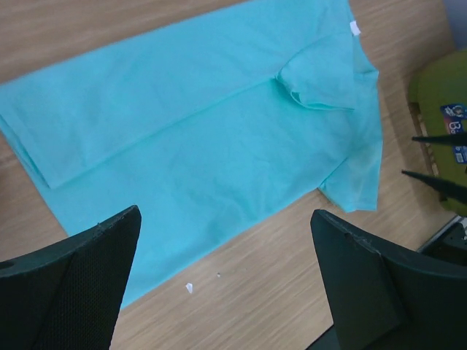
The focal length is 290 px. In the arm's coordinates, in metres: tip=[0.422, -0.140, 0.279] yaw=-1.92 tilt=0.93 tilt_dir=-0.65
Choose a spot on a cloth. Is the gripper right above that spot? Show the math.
Cloth: pixel (205, 120)
Where the gripper would land: (155, 188)
Error right in the picture ≈ 0.071 m
Error up in the picture ≈ 0.100 m
Picture right, in the arm's axes = (cos(yaw), sin(yaw)) = (cos(-1.92), sin(-1.92)) = (-0.342, -0.940)
Picture up, in the arm's axes = (-sin(yaw), cos(yaw)) = (0.940, -0.342)
Move = error right × picture right + error up × picture up = 0.071 × (-0.342, -0.940) + 0.100 × (0.940, -0.342) = (0.070, -0.101) m
Target = tip + move = (0.422, -0.140) + (0.070, -0.101) = (0.492, -0.241) m
Distance to move = √(0.070² + (-0.101)²) = 0.123 m
Lined up (within 0.02 m)? 0.123 ≥ 0.02, so no
